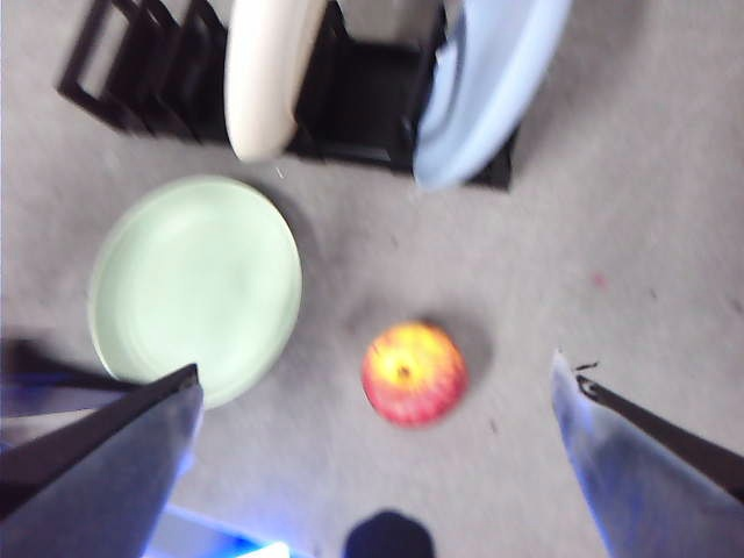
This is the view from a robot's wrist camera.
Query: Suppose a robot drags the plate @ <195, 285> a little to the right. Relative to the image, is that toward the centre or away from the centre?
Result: toward the centre
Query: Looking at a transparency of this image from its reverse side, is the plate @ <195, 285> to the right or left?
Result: right
